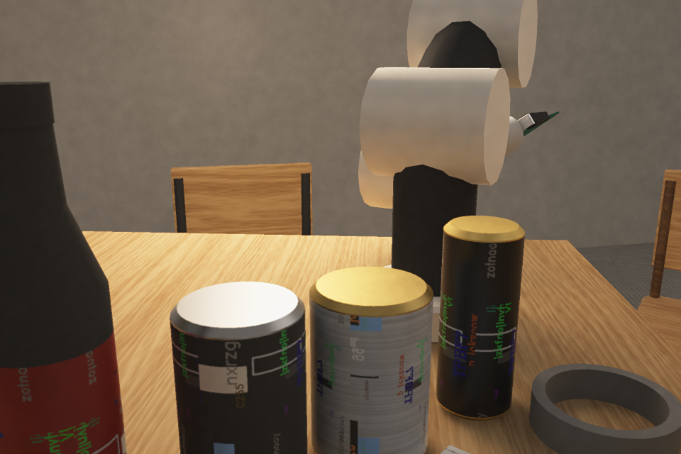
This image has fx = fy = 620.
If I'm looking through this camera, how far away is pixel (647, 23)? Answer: 362.9 centimetres
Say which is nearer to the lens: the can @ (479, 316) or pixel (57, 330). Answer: pixel (57, 330)
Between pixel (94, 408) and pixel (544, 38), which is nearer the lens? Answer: pixel (94, 408)
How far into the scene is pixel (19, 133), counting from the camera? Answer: 25.4 centimetres
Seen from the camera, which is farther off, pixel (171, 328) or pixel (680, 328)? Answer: pixel (680, 328)
